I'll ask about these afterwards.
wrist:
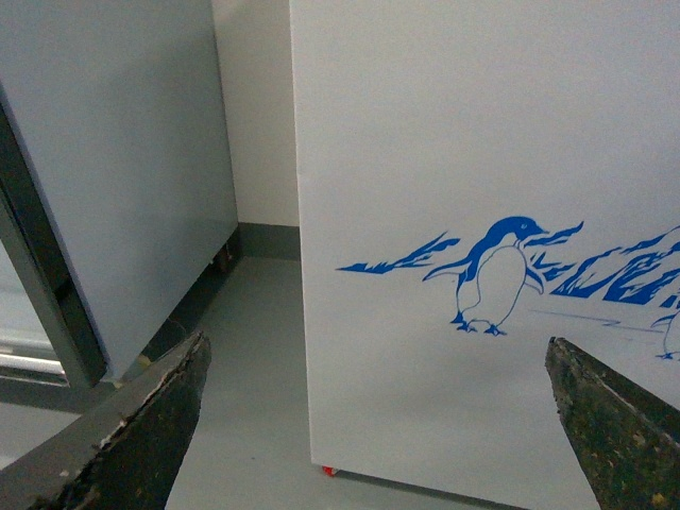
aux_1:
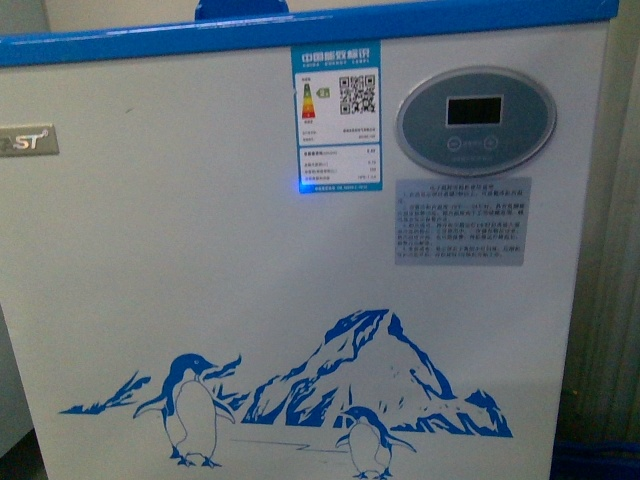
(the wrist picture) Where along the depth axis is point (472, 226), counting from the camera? 36.9 centimeters.
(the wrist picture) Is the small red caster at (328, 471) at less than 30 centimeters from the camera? No.
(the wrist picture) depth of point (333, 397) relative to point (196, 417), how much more 43.1 centimeters.
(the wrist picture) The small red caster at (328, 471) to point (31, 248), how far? 49.9 centimeters.
